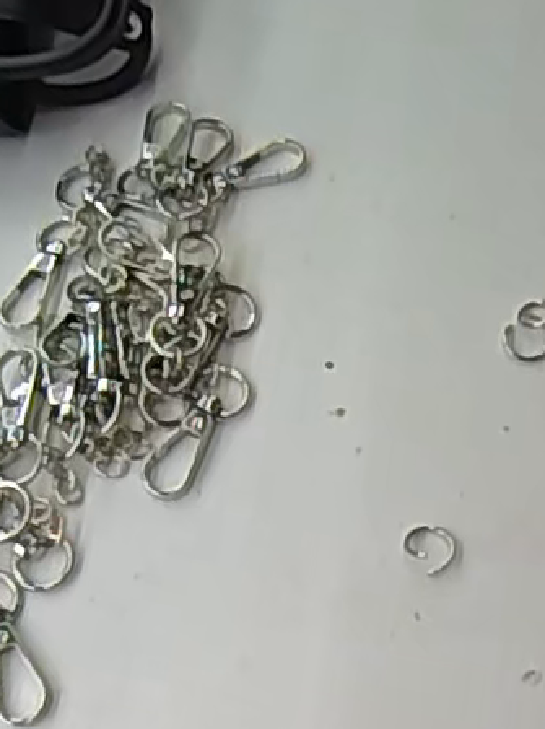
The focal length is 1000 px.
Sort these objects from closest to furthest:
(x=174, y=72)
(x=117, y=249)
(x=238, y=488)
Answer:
(x=238, y=488), (x=117, y=249), (x=174, y=72)

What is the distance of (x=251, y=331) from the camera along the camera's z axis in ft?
0.903

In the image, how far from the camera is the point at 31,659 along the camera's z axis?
9.24 inches

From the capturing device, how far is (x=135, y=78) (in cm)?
32.0

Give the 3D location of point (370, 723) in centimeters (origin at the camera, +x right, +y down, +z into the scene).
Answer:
(2.3, 8.3, 22.3)

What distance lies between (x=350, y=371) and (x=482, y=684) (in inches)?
3.50

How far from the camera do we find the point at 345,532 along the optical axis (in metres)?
0.247

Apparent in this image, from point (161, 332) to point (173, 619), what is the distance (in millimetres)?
77

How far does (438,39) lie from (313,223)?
8.3cm

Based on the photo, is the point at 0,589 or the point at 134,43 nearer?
the point at 0,589

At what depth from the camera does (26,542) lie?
0.817ft

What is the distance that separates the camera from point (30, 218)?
0.302 metres

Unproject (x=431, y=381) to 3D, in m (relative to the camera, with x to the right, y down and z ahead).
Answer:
(0.043, 0.005, 0.267)

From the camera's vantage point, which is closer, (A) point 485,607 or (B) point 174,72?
(A) point 485,607

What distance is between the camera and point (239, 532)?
24.9cm

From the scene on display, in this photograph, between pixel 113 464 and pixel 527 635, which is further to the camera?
pixel 113 464

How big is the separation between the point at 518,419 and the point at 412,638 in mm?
65

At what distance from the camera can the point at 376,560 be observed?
0.243 m

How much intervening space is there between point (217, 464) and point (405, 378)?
0.182ft

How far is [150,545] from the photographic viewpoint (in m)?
0.248

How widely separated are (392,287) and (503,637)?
0.102 m

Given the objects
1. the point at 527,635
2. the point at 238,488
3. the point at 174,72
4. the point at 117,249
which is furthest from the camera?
the point at 174,72

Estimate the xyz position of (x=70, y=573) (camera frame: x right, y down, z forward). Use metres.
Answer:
(-0.050, 0.052, 0.246)
